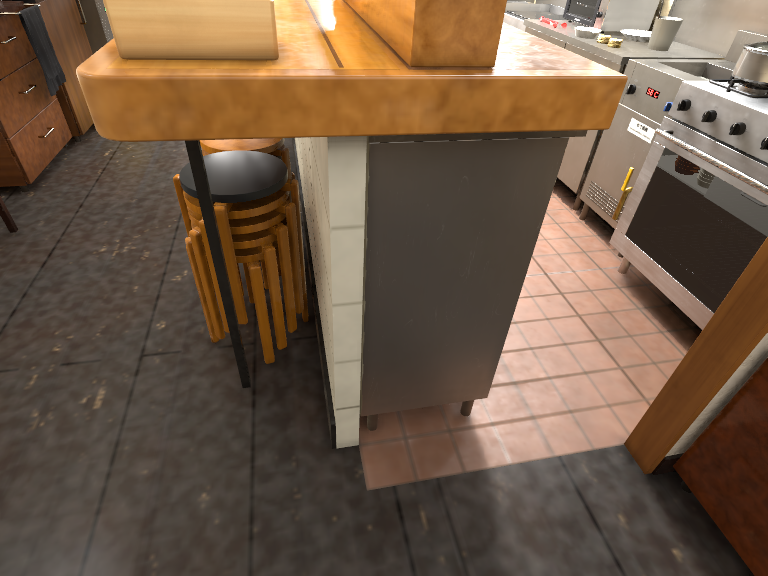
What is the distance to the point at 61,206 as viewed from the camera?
96.22 inches

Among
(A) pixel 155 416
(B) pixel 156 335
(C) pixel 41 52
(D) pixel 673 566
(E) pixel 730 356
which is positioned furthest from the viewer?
(C) pixel 41 52

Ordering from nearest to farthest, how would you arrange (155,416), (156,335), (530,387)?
1. (155,416)
2. (530,387)
3. (156,335)

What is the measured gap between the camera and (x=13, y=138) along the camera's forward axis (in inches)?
93.87

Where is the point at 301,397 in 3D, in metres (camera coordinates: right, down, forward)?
(-0.285, 0.379, 1.544)

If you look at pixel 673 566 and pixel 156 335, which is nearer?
pixel 673 566

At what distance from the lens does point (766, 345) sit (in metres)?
1.046

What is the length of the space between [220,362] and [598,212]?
6.720 ft

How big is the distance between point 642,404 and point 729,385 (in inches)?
19.31

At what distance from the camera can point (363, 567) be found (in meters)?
1.145

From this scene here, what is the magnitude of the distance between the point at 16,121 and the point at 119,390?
6.198ft

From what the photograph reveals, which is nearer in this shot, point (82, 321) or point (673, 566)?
point (673, 566)

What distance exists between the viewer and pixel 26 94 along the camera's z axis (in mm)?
2545

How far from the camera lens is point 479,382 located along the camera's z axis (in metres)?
1.370

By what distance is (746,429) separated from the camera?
1.115 meters

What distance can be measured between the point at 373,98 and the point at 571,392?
133.5 cm

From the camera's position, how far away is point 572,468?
138.8cm

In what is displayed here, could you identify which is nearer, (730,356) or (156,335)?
(730,356)

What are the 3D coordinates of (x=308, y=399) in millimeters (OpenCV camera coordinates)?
(-260, 384, 1539)

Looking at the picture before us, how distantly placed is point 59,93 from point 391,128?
3.182 m

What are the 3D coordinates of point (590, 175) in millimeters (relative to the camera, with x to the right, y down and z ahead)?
(1138, -620, 2461)

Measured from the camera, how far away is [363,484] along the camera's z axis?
4.314 feet

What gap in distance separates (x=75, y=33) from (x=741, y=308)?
405.6 cm
